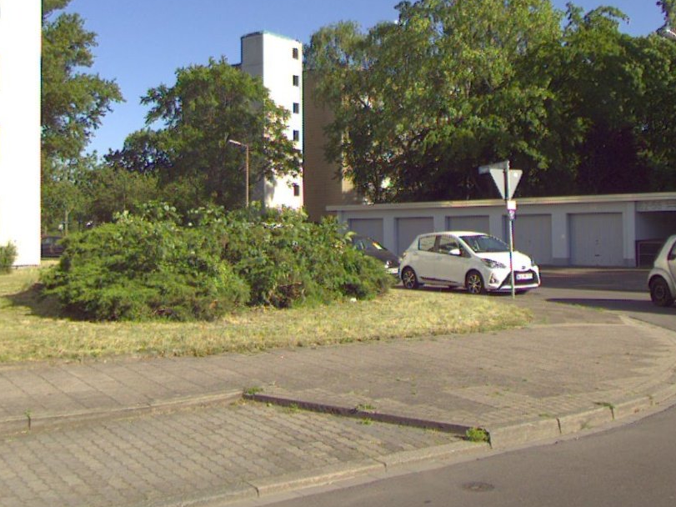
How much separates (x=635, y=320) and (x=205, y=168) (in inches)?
2043

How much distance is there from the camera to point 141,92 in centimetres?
6442

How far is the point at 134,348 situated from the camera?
868 cm

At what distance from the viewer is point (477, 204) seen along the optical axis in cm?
3849

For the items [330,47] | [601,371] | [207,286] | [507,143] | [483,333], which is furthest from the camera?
[330,47]

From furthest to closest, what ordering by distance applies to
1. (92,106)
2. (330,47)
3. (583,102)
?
(92,106), (330,47), (583,102)

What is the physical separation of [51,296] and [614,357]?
925 cm

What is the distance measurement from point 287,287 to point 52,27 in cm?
6103

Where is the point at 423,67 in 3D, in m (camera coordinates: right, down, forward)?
(4.53, -9.75, 44.92)

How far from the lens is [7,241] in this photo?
87.1 feet

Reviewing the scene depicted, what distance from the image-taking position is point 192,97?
6189cm

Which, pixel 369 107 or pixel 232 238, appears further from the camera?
pixel 369 107

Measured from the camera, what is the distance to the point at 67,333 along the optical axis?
9.34 m

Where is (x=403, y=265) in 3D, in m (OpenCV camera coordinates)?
(1.69, 0.30, 22.38)

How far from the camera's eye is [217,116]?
60578 millimetres

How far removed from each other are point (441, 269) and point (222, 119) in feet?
142

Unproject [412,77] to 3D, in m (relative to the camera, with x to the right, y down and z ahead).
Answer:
(3.72, -8.71, 42.48)

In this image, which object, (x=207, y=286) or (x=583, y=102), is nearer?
(x=207, y=286)

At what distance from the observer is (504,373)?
8.22m

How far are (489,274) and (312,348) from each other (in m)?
11.3

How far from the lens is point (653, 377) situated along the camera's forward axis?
848 centimetres

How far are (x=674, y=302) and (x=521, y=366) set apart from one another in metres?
9.42

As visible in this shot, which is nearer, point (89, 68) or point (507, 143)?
point (507, 143)
